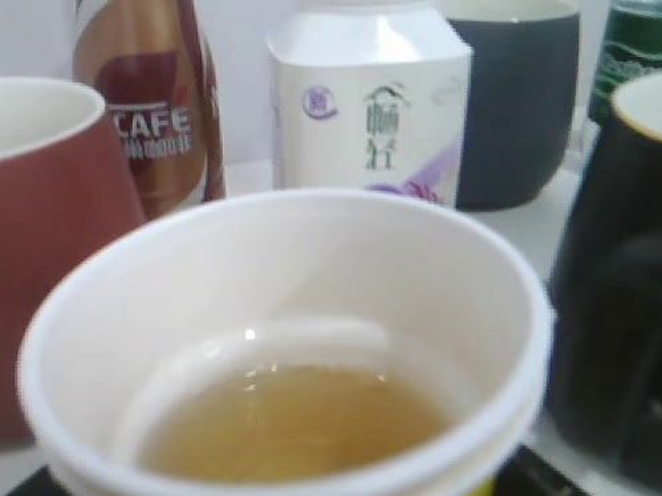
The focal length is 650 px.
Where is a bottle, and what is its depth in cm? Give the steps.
Position in the image: (370, 73)
Opposite edges: (272, 86), (466, 105)
Apparent size = √((466 - 272)² + (105 - 86)²) = 195 px
Actual size ≈ 5.6 cm
Depth = focal length × actual size / apparent size = 650 × 5.6 / 195 = 18.7 cm
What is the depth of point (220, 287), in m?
0.113
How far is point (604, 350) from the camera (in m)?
0.132
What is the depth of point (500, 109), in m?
0.281
